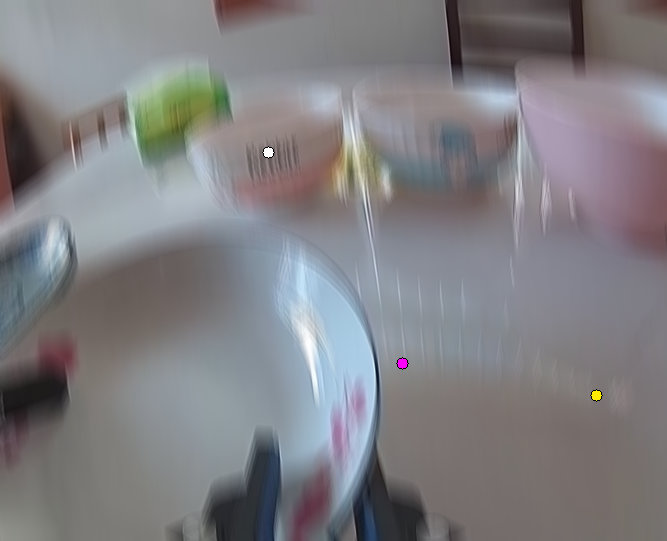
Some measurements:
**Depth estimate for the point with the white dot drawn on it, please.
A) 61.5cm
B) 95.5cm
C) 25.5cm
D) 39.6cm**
C) 25.5cm

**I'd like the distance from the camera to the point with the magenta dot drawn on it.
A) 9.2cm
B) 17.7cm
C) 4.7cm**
B) 17.7cm

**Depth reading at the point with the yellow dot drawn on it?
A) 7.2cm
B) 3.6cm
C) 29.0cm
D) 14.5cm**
D) 14.5cm

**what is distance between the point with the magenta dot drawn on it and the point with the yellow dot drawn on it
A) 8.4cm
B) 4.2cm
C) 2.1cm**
A) 8.4cm

